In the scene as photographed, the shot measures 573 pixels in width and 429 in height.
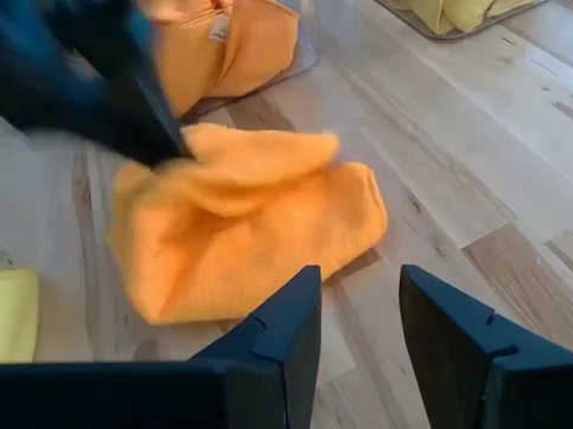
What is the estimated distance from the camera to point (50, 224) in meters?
0.34

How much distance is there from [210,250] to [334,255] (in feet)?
0.24

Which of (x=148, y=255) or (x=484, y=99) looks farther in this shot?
(x=484, y=99)

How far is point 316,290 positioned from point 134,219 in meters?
0.16

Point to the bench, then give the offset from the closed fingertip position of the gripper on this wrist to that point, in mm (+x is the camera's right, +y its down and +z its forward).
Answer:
(561,227), offset (145, -11, 111)

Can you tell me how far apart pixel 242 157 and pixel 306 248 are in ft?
0.22

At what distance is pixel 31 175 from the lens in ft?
1.25

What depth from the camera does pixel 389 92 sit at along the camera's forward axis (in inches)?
12.98

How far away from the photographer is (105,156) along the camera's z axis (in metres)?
0.37

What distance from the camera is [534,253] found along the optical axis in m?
0.21

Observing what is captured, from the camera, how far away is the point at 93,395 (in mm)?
37

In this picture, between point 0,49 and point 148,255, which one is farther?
point 148,255

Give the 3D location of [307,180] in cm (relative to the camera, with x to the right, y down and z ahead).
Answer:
(1.4, -2.2, 25.0)

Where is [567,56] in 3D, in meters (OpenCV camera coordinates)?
(0.238, -0.135, 0.301)

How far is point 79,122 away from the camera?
0.20 meters

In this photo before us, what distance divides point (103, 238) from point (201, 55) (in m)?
0.17

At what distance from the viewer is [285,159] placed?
239mm

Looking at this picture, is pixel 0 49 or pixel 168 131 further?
pixel 168 131
